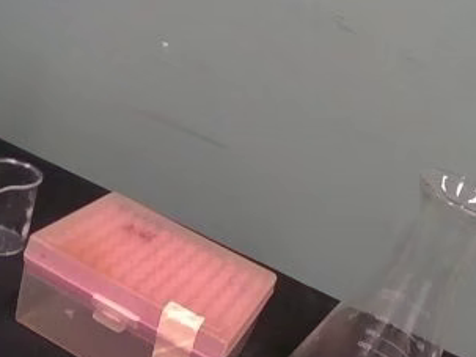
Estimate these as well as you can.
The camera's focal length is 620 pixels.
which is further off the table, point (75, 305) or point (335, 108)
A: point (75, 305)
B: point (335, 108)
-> B: point (335, 108)
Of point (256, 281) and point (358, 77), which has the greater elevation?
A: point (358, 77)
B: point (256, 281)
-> A: point (358, 77)
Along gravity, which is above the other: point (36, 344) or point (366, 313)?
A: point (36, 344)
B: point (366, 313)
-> B: point (366, 313)
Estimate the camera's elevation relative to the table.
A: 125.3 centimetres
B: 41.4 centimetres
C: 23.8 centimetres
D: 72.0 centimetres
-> C: 23.8 centimetres
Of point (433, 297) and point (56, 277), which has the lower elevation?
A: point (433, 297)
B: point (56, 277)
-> B: point (56, 277)
